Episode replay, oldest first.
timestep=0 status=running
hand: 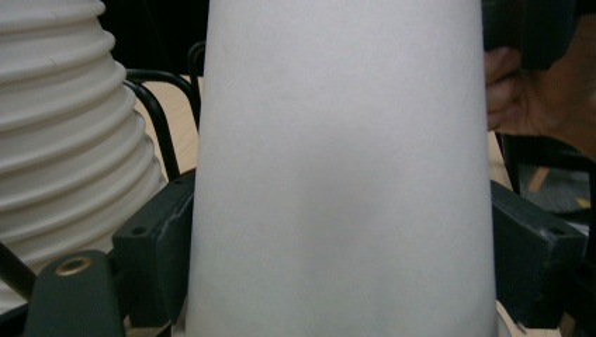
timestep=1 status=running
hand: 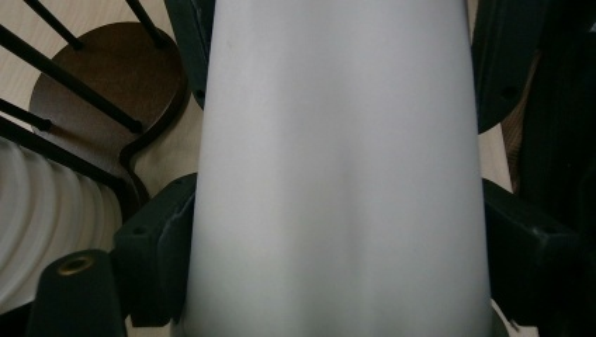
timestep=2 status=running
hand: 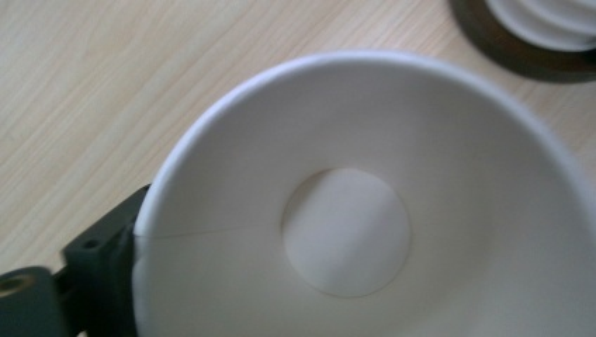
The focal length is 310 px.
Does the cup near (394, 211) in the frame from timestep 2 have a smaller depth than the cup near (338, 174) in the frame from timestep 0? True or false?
false
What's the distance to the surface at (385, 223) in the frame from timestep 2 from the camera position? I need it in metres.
0.108 m
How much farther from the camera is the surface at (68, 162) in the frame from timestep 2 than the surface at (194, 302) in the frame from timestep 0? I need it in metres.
0.104 m
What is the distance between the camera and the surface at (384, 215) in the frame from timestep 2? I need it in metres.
0.108 m
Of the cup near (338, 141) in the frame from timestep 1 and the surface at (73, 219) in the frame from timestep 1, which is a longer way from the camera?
the surface at (73, 219) in the frame from timestep 1
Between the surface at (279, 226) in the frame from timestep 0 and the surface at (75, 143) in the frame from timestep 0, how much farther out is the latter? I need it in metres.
0.051 m
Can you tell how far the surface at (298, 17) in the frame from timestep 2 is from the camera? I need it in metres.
0.158 m
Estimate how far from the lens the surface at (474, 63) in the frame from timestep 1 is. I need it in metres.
0.069 m
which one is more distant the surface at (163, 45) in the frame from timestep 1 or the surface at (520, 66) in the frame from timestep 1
the surface at (163, 45) in the frame from timestep 1
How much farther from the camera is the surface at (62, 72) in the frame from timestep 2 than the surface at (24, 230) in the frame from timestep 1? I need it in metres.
0.059 m
